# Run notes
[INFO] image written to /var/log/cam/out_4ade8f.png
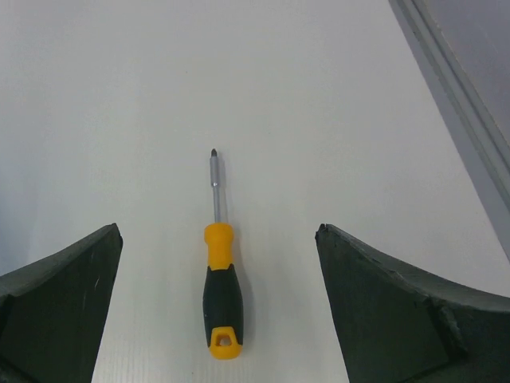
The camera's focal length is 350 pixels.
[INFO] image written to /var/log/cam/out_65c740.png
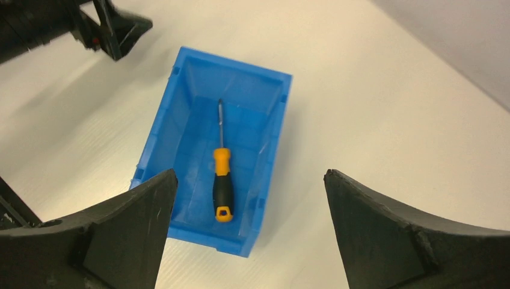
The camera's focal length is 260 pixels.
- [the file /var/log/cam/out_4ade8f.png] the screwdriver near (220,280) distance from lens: 27.3 centimeters
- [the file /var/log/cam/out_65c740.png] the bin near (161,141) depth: 32.7 centimeters
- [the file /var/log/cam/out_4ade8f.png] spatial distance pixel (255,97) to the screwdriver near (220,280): 21.7 centimeters
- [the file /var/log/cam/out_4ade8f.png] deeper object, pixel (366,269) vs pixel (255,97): pixel (255,97)
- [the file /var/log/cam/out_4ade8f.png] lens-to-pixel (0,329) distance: 6.4 centimeters
